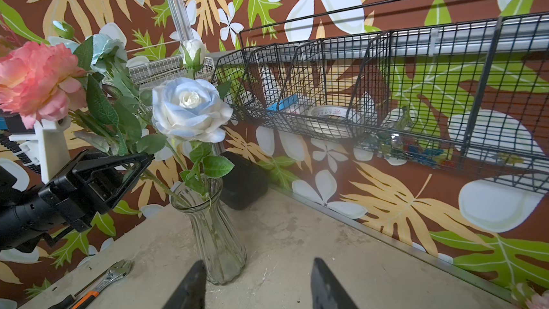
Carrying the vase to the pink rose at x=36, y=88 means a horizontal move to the left in the frame.
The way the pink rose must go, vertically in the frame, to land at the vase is down.
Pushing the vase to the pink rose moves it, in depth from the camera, closer
